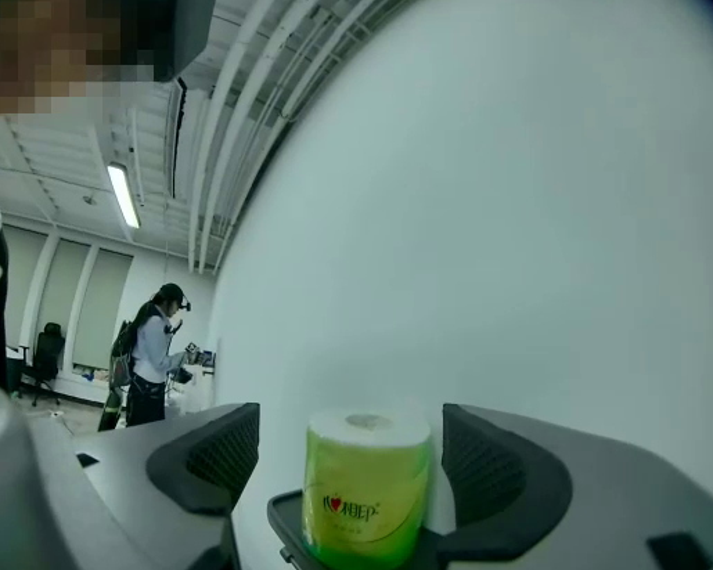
Of point (193, 162) and point (277, 327), the camera is closer to point (277, 327).
Of point (512, 143) and point (274, 370), the camera is closer to point (512, 143).
Of point (478, 188) and point (309, 408), the camera is closer to point (478, 188).
Straight-line distance, point (309, 408) to point (265, 226): 32 inches.
The distance of point (478, 188) from point (274, 370) is about 18 inches.
